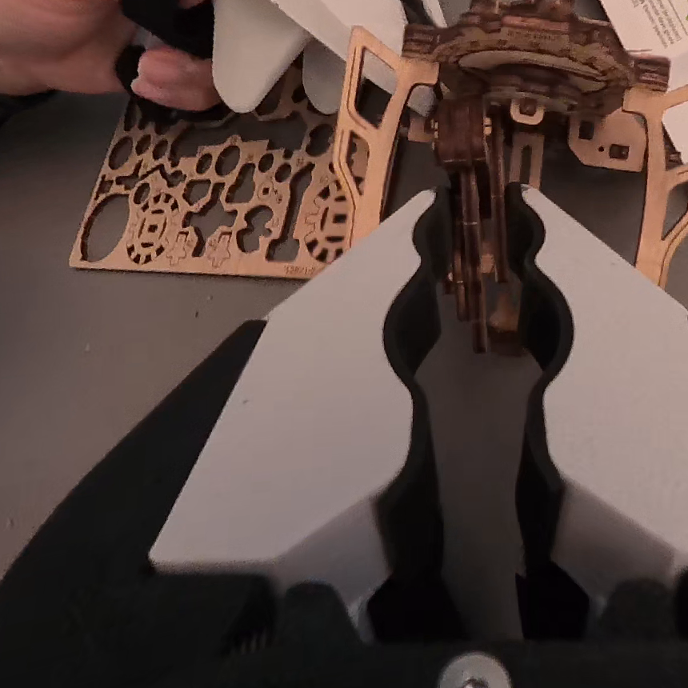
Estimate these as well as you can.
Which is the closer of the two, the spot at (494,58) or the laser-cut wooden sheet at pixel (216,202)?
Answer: spot at (494,58)
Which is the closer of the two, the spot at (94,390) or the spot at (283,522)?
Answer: spot at (283,522)
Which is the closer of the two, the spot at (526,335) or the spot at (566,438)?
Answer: spot at (566,438)
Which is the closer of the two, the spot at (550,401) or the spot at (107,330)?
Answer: spot at (550,401)
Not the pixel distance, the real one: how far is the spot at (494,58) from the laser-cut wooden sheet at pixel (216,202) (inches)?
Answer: 6.5
